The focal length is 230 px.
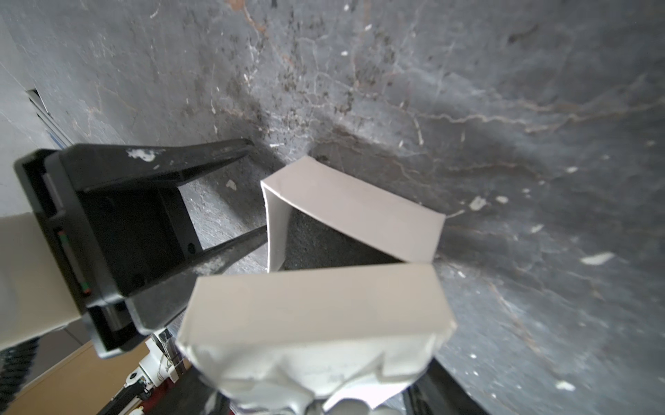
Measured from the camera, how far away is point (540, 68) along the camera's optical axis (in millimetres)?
65

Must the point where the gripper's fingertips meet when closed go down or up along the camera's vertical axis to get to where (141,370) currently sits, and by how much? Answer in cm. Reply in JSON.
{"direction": "down", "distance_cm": 45.8}

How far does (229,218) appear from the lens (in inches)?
7.94

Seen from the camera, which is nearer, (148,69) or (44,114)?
(148,69)

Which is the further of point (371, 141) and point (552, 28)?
point (371, 141)

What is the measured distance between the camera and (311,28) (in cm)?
9.5

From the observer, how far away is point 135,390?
0.750m

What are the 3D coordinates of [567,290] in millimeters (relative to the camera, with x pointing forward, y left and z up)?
(84, -90, -28)

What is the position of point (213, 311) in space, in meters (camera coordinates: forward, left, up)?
(0.061, 0.028, -0.025)

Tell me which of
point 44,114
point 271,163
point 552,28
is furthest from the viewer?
point 44,114

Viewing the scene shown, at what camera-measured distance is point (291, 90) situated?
11.3 cm

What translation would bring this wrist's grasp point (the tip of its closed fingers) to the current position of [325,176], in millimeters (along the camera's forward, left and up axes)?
(19, 3, 65)

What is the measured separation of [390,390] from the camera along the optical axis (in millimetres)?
76

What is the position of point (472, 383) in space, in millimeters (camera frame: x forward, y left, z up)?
(128, -84, -90)

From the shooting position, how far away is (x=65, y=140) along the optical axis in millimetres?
422

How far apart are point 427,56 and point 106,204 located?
0.157m

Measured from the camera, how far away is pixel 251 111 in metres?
0.134

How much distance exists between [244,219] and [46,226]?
0.342 feet

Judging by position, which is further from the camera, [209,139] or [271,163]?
[209,139]

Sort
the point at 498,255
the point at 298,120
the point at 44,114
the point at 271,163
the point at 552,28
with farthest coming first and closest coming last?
the point at 44,114 > the point at 271,163 > the point at 298,120 > the point at 498,255 > the point at 552,28

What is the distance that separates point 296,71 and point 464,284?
11.9 centimetres

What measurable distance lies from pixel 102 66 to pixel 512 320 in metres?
0.349

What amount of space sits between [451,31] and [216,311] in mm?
103

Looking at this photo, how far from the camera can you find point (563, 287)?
0.084 m

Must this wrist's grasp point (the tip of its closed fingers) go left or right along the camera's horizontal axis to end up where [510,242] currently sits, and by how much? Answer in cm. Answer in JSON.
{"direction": "right", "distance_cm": 6.7}

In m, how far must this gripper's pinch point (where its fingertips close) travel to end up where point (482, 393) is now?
0.100

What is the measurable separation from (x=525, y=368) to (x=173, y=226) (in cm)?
20.5
